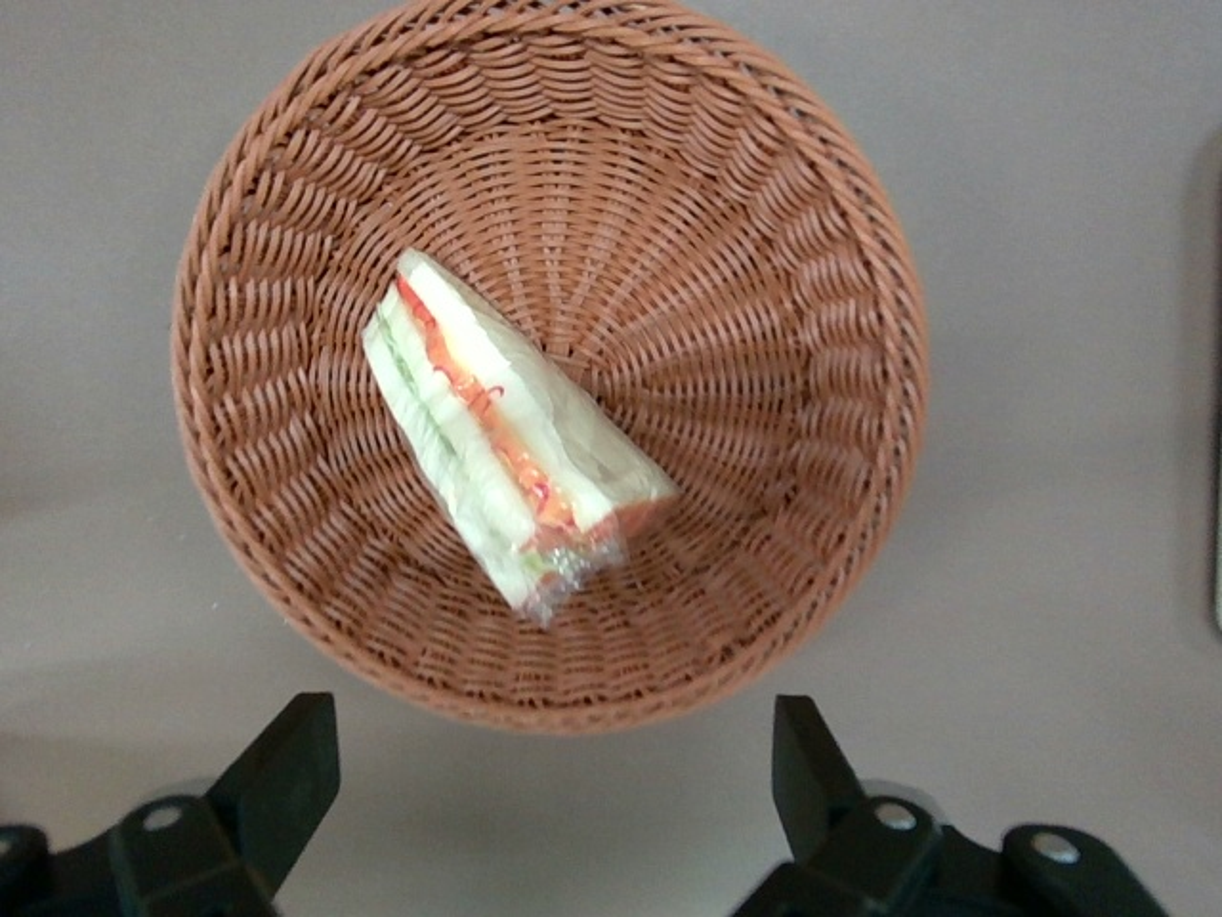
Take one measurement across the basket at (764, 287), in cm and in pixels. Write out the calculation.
True span: about 28.9 cm
Opposite edges: (172, 366), (927, 366)
Apparent span = 927 - 172 = 755 px
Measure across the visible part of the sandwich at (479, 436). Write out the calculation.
True span: about 6.0 cm
Opposite edges: (430, 485), (553, 365)
Apparent span = sqrt((553 - 430)^2 + (485 - 365)^2) = 172 px
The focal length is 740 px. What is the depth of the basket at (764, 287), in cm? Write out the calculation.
Depth = focal length * true span / apparent span = 740 * 28.9 / 755 = 28.3 cm
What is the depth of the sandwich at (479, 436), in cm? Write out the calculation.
Depth = focal length * true span / apparent span = 740 * 6.0 / 172 = 25.8 cm
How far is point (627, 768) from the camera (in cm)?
39.2
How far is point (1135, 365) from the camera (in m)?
0.333
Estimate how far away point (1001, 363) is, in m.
0.334
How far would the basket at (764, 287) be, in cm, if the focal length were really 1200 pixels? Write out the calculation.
Depth = focal length * true span / apparent span = 1200 * 28.9 / 755 = 45.9 cm
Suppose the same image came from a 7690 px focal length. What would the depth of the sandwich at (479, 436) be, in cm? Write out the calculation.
Depth = focal length * true span / apparent span = 7690 * 6.0 / 172 = 268.3 cm
